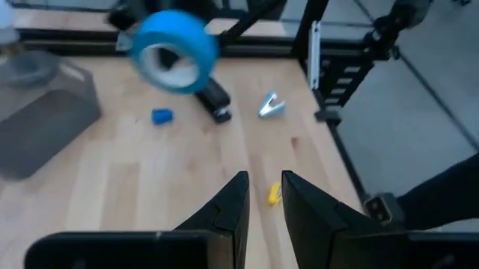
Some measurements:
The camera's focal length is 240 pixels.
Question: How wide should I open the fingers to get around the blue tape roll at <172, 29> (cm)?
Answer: approximately 5.8cm

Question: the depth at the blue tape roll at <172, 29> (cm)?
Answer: approximately 16.1cm

